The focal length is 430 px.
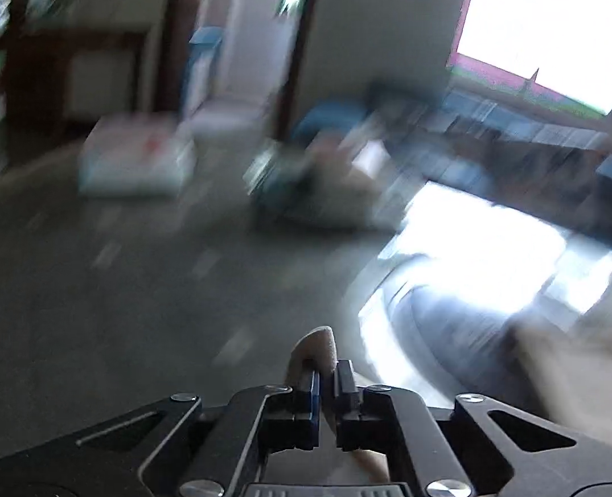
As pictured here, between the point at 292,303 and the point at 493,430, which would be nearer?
the point at 493,430

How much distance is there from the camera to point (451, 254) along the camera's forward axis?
49.9 centimetres

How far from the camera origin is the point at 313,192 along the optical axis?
0.51 metres

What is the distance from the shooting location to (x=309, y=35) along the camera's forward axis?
2.04 m

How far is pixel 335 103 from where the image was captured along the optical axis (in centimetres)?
215.1

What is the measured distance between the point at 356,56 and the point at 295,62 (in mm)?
324

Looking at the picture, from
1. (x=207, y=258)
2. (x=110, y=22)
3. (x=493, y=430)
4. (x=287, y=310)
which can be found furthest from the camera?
(x=110, y=22)

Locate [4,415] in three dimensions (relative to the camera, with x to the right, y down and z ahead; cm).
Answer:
(-17.8, 9.4, 18.7)

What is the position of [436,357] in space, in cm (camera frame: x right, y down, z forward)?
(10.6, 8.8, 32.5)

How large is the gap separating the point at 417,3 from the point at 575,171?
1180 millimetres

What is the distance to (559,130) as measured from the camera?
7.878 ft

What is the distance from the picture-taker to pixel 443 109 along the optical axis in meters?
1.97

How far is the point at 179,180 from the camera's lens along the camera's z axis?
478mm

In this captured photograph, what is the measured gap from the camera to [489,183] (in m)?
1.92

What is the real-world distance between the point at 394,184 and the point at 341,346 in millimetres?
372

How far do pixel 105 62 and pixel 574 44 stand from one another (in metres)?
3.09

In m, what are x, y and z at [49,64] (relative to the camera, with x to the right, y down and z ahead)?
(-1.497, -1.081, 1.974)

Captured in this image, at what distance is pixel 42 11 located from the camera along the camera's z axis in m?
1.93

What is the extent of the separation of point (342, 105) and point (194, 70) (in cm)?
153.3

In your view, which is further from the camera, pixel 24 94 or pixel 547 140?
pixel 24 94

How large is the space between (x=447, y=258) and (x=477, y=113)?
1.81 metres

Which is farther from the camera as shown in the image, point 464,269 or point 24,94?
point 24,94

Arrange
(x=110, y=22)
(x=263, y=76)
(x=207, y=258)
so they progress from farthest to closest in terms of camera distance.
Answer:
(x=263, y=76) → (x=110, y=22) → (x=207, y=258)
